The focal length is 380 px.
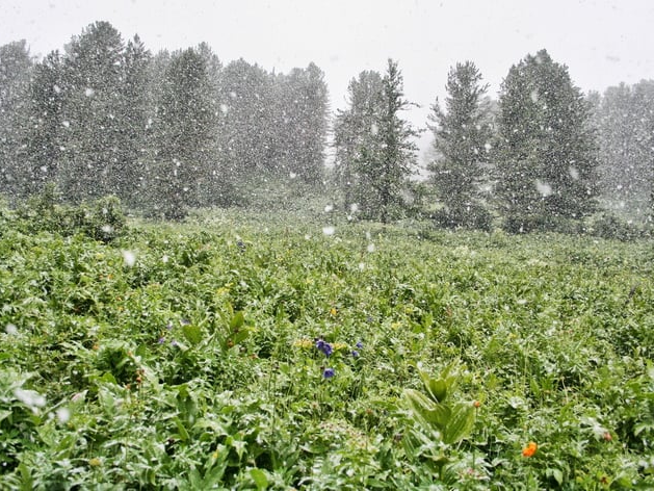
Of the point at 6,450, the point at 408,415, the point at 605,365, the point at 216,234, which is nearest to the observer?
the point at 6,450

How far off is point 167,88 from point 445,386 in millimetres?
33168

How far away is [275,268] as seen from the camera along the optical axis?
313 inches

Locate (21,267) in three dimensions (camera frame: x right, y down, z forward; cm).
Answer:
(-455, 33, 553)

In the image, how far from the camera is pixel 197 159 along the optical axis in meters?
30.4

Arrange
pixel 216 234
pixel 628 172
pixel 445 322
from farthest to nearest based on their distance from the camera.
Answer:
pixel 628 172 > pixel 216 234 > pixel 445 322

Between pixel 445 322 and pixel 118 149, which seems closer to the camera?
pixel 445 322

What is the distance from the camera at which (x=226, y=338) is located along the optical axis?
432cm

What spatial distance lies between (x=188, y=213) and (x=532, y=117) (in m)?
26.8

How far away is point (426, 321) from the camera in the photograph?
594cm

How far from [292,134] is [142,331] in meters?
53.0

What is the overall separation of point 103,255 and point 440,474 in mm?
6635

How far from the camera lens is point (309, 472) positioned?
9.27ft

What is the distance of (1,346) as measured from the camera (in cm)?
353

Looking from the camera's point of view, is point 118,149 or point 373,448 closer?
point 373,448

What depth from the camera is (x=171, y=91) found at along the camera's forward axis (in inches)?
1192

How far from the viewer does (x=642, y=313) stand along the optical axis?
7.25m

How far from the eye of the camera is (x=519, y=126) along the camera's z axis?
28.5 meters

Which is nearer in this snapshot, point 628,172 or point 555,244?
point 555,244

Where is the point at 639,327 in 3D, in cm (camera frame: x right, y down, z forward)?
(492, 129, 618)

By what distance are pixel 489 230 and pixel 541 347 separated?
2534 centimetres

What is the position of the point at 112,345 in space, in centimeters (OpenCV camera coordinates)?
(-209, 98, 365)

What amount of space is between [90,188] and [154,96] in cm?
1461
